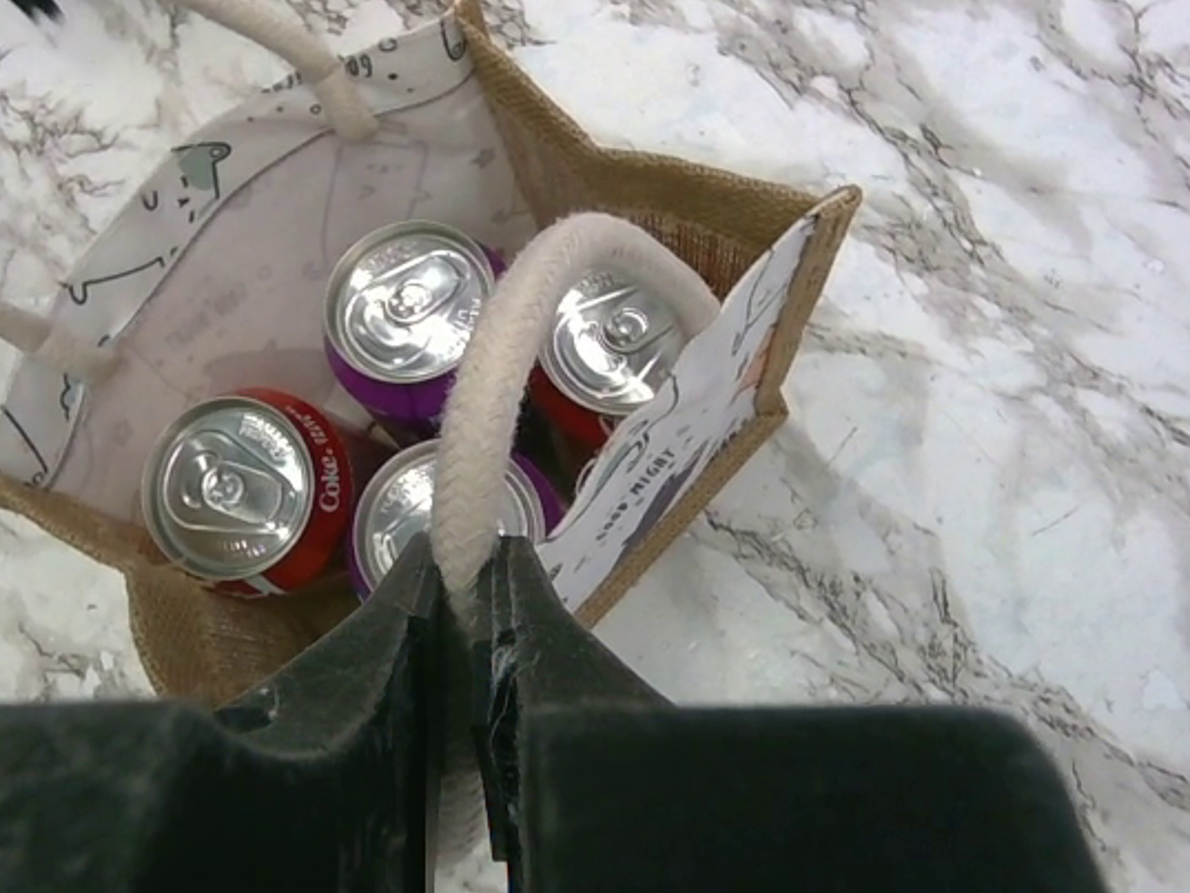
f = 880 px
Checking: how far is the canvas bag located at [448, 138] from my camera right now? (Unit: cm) ~29.1cm.
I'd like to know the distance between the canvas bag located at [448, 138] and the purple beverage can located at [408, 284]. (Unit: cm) ~5.8cm.
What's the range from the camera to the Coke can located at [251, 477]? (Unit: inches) ~10.1in.
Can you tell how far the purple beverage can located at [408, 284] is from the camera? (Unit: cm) ~26.8cm.
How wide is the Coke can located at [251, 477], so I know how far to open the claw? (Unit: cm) ~6.4cm.
